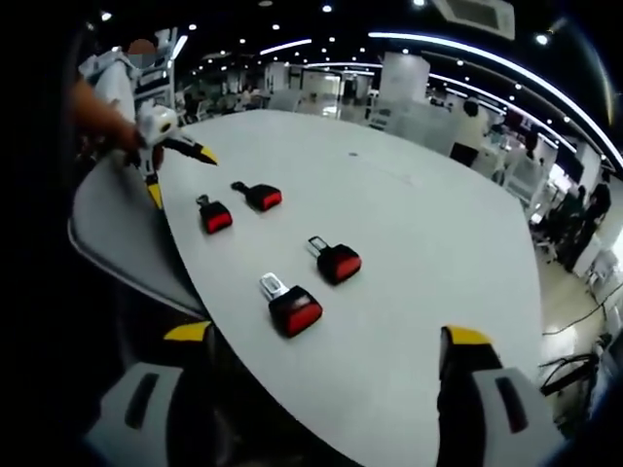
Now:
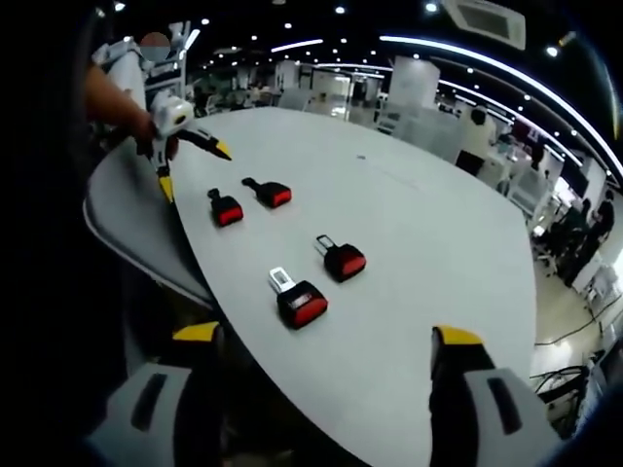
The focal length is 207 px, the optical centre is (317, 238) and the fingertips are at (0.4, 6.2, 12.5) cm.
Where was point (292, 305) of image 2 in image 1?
[285, 312]
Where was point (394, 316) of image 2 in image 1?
[393, 318]
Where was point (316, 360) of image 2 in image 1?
[313, 368]
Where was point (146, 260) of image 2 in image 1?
[133, 274]
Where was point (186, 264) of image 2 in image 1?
[175, 274]
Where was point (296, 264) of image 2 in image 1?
[288, 268]
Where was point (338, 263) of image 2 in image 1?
[332, 265]
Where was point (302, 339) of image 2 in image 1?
[297, 346]
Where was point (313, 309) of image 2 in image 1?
[308, 316]
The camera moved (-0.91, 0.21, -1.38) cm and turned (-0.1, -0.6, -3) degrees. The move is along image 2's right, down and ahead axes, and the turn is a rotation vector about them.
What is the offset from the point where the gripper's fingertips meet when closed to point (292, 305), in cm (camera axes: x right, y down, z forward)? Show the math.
In image 1: (285, 312)
Lens distortion: small
Without the rotation = (285, 312) rotated by (0.1, 0.6, 3) degrees = (283, 310)
Disparity in x = 283 − 292 = -9 px, too small to triangulate
Depth ≈ 22.7 cm
Right of the camera ≈ -2.9 cm
Down from the camera ≈ 7.6 cm
From the fingertips = (right, down, depth) − fingertips = (-2.9, 7.6, 22.7) − (0.4, 6.2, 12.5) = (-3.3, 1.4, 10.2) cm
Would closing now pinch that exact spot? no
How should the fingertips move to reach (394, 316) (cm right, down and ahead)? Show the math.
In image 1: (393, 318)
Lens distortion: small
Without the rotation = (393, 318) rotated by (0.1, 0.6, 3) degrees = (391, 322)
Disparity in y = 322 − 316 = 6 px, too small to triangulate
Depth ≈ 25.3 cm
Right of the camera ≈ 10.5 cm
Down from the camera ≈ 10.6 cm
From the fingertips = (right, down, depth) − fingertips = (10.5, 10.6, 25.3) − (0.4, 6.2, 12.5) = (10.1, 4.4, 12.8) cm
Would closing now pinch that exact spot? no
